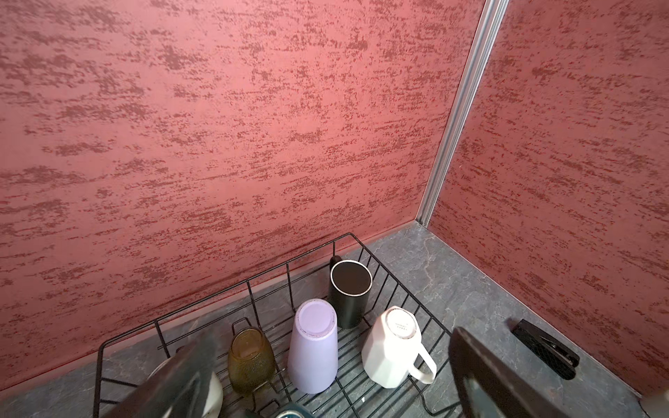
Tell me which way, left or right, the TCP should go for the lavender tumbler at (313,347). left
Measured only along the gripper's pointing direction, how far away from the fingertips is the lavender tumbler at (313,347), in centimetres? 14.7 cm
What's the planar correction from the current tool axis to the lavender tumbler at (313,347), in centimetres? left 2.3 cm, then down 21.8 cm
